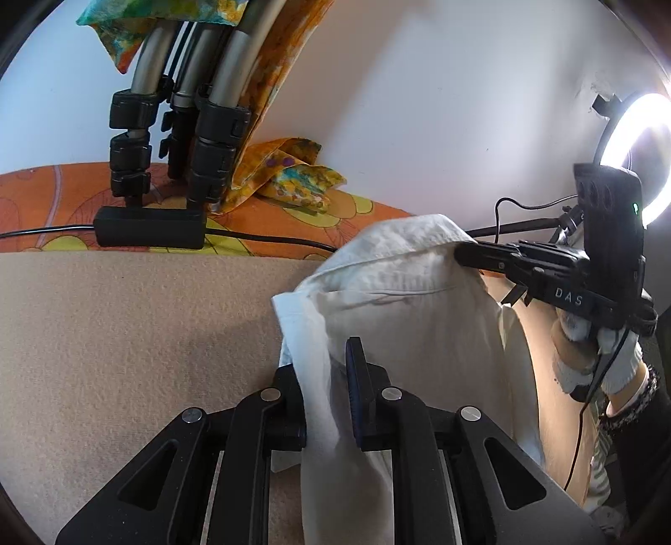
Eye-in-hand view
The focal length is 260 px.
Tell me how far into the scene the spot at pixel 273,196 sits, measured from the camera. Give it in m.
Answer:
~0.183 m.
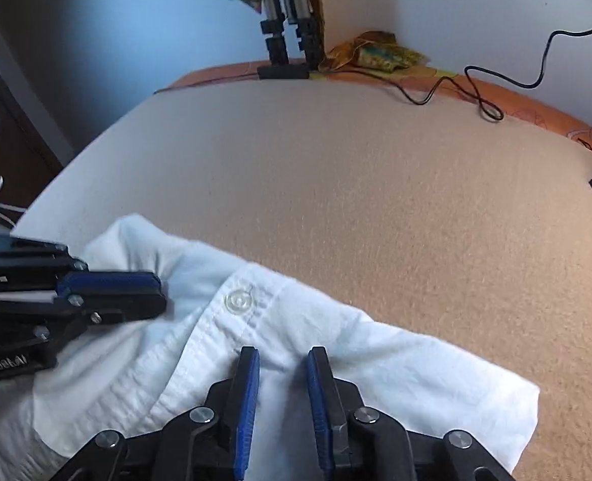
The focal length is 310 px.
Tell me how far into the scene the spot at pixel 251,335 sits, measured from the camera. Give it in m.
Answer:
~0.127 m.
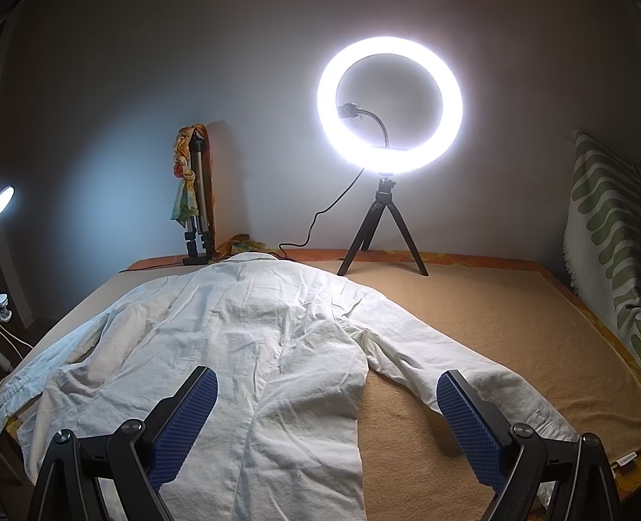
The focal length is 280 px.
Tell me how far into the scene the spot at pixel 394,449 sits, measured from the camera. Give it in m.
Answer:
~0.209 m.
